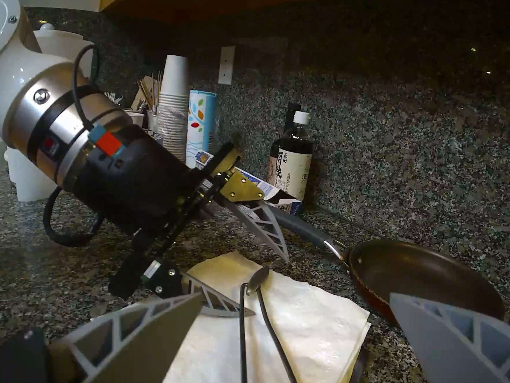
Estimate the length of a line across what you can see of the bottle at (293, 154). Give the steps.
Physical size ≈ 6.6 cm
Endpoints: (278, 152), (311, 157)
Size in the image = sqrt((311 - 278)^2 + (157 - 152)^2) = 33 px
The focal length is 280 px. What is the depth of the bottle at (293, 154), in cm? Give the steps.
Depth = focal length * physical size / size in the image = 280 * 6.6 / 33 = 56.0 cm
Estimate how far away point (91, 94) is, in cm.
17.7
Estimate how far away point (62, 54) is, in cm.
39.3
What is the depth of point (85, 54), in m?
0.44
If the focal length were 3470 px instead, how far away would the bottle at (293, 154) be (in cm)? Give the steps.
Depth = focal length * physical size / size in the image = 3470 * 6.6 / 33 = 694.0 cm
